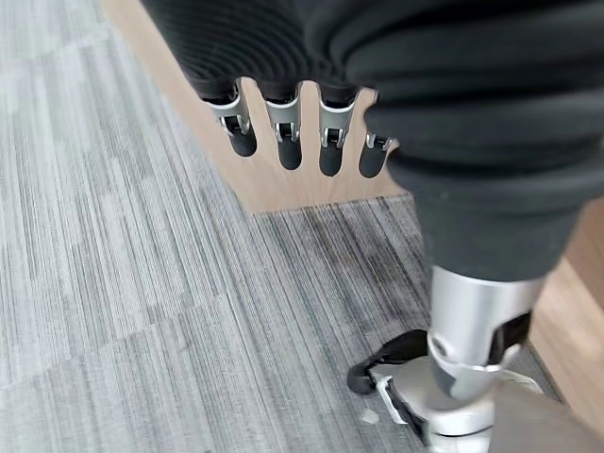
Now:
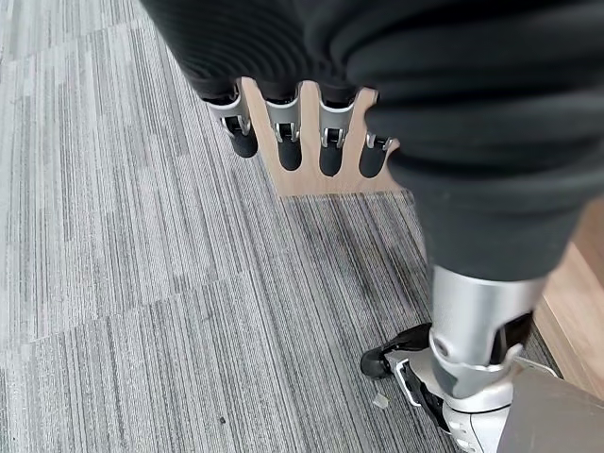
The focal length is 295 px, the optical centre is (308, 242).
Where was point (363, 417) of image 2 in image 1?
[354, 435]
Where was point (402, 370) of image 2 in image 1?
[387, 388]
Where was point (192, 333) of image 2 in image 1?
[171, 365]
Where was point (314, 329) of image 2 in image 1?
[298, 349]
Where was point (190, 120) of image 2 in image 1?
[152, 139]
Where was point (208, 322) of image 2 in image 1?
[186, 351]
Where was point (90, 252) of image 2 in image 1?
[57, 288]
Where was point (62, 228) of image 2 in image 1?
[27, 265]
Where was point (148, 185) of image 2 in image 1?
[113, 212]
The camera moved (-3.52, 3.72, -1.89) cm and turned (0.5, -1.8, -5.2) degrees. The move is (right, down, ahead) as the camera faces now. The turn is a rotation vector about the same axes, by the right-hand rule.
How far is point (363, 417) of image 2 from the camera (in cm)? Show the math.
Same point in image 1: (354, 435)
Lens distortion: small
With the camera's turn undone = (354, 435) rotated by (-0.5, 1.8, 5.2) degrees = (346, 443)
Disparity in y = 443 − 417 = 26 px
Pixels from centre = 443 − 242 = 201 px
Depth = (focal length × move down − pixels from centre × move ahead) ÷ disparity = (295 × 3.72 − 201 × (-1.89)) ÷ 26 = (1097.4 − (-379.89)) ÷ 26 = 1477.29 ÷ 26 = 56.8 cm
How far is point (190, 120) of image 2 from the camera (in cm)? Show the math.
Same point in image 1: (152, 139)
Lens distortion: small
With the camera's turn undone = (152, 139) rotated by (-0.5, 1.8, 5.2) degrees = (174, 130)
Disparity in x = 174 − 190 = -16 px
Pixels from centre = 174 − 308 = -134 px
Depth = (focal length × move right − pixels from centre × move ahead) ÷ disparity = (295 × (-3.52) − (-134) × (-1.89)) ÷ (-16) = (-1038.4 − 253.26) ÷ (-16) = -1291.66 ÷ (-16) = 80.7 cm
